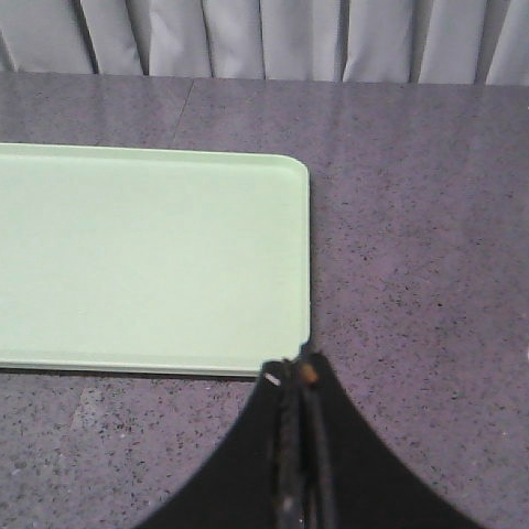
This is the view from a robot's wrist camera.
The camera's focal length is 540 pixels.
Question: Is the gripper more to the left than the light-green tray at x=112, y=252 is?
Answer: no

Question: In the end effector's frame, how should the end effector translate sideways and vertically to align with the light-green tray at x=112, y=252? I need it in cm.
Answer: left 13.9 cm / down 7.7 cm

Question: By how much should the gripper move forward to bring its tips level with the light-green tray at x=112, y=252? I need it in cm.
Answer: 29.4 cm

